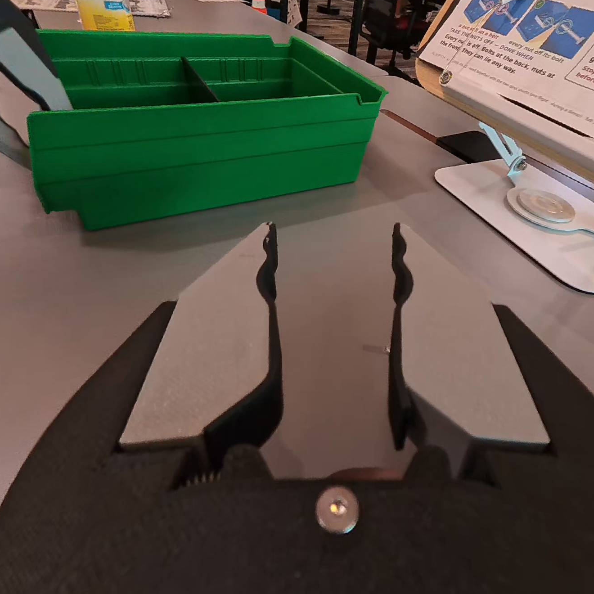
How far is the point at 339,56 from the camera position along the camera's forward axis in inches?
30.23

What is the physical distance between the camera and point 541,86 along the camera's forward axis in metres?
0.253

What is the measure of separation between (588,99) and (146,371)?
1.083 feet

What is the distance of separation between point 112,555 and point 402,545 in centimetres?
3.6

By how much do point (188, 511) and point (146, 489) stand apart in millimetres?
11

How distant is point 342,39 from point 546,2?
4896 mm

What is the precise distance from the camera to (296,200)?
0.366 metres

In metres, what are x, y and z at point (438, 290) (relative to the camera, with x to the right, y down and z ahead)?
(0.039, -0.003, 0.094)

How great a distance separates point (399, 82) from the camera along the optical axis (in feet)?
2.239

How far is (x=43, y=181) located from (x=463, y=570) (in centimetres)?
31.7

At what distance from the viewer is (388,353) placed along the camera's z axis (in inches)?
9.69

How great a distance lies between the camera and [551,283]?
300 millimetres

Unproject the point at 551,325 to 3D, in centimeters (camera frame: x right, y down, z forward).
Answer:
(20.4, 2.1, 26.8)

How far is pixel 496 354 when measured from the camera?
0.075 meters

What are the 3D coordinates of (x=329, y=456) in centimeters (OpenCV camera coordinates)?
(2.0, 8.3, 20.3)

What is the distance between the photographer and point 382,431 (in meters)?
0.213

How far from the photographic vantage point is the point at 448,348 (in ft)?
0.256
